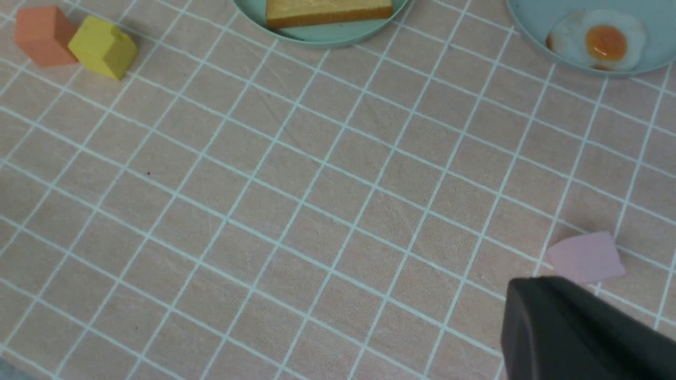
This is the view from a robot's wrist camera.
I need to know if point column 430, row 66 is closer than 20 cm to the camera. Yes or no? -> No.
Can you measure point column 144, row 354 to point column 157, row 212? -> 11 cm.
Depth to point column 103, row 115, please. -> 43 cm.
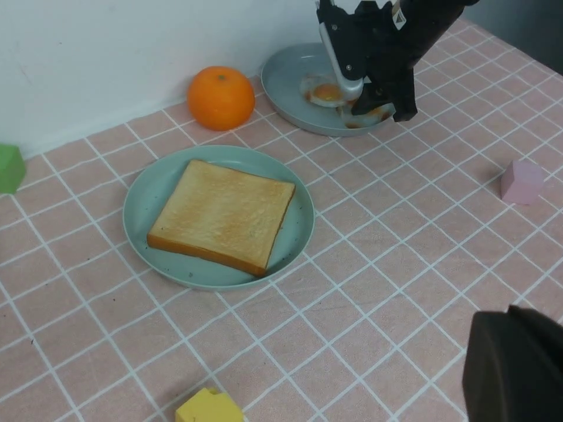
I need to know if point column 219, row 173 is closer than 100 cm to the camera. Yes or no? -> Yes.
Can you measure point column 198, row 82 to point column 326, row 47? -> 16 cm.
Depth to point column 377, row 32, please. -> 52 cm.
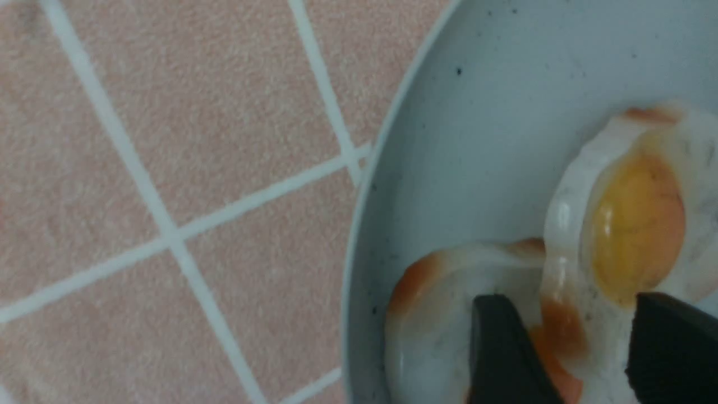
I need to know if point column 498, row 278 is closer than 5 cm to the camera. Yes or no? -> No.
Can you measure point column 498, row 278 to point column 648, row 142? -> 5 cm.
Depth to point column 491, row 205, please. -> 12 cm.
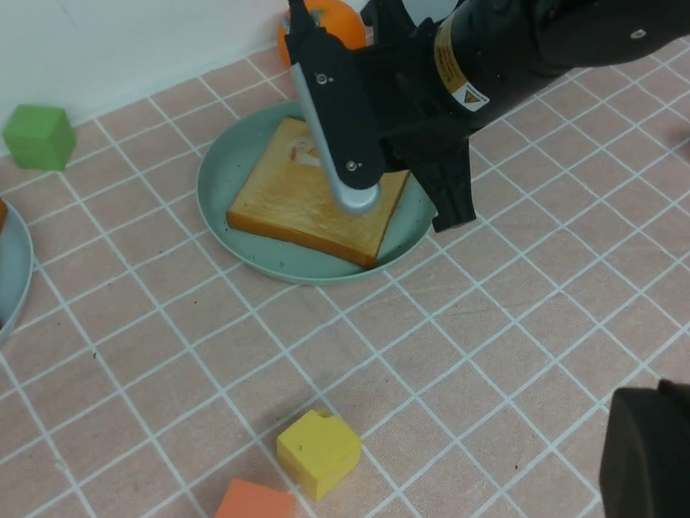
I need to know if point column 558, row 374 is closer than 110 cm to the camera. Yes or no? -> Yes.
Can you measure point column 508, row 496 to point column 46, row 436? -> 29 cm.
Depth to point column 465, row 499, please. -> 41 cm.
